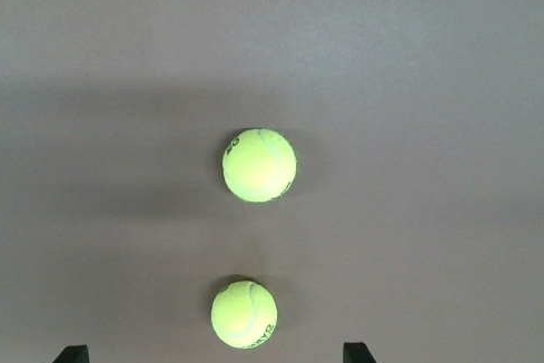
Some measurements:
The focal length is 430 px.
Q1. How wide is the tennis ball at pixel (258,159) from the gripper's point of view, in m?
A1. 0.064 meters.

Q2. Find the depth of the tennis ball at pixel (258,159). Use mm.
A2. 370 millimeters.

